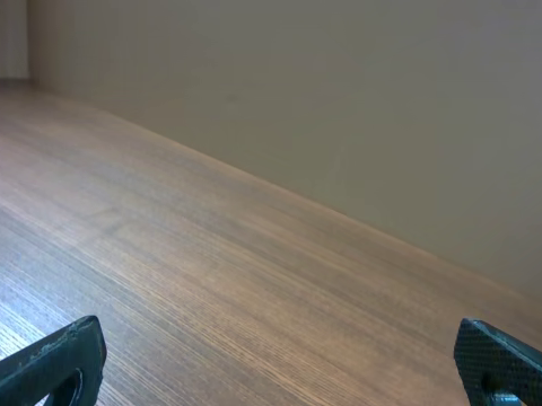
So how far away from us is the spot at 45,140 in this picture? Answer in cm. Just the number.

63.1

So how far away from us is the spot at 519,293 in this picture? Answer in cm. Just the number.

52.8

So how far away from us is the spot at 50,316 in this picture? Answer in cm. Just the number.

31.5

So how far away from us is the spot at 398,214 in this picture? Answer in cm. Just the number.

59.5

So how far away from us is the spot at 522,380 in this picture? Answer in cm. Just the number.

6.9

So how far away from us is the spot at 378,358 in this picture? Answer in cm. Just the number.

35.3

